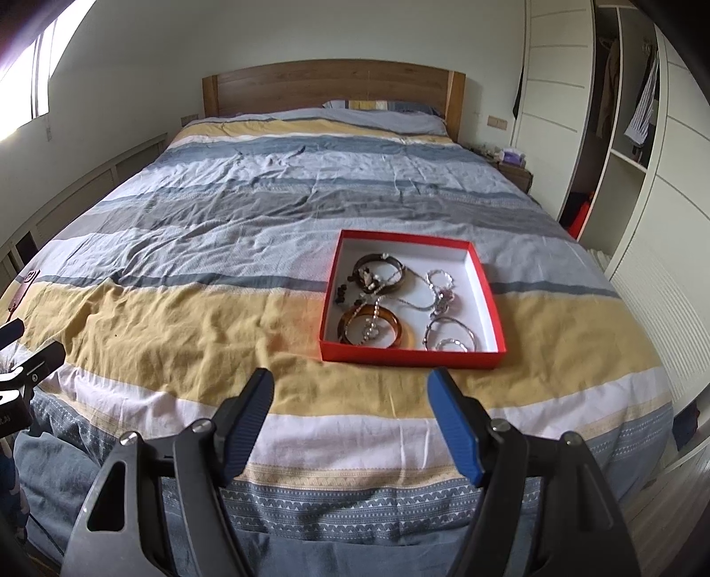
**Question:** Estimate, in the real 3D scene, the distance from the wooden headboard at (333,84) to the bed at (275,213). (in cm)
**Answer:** 152.5

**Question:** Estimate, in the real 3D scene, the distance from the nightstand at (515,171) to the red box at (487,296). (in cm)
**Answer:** 166.9

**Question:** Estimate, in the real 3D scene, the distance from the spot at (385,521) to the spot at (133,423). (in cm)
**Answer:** 25.9

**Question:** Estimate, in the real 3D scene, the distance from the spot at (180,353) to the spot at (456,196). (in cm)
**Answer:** 69.2

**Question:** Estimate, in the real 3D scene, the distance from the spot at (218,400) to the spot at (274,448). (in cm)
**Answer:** 8.1

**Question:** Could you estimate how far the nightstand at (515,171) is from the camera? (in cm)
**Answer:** 143.1

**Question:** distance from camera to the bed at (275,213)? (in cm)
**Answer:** 52.1

